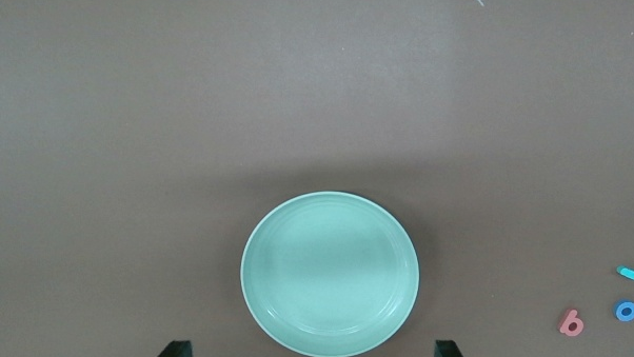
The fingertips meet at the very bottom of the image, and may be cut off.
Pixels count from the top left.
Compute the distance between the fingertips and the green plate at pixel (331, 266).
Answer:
My estimate: 30.9 cm.
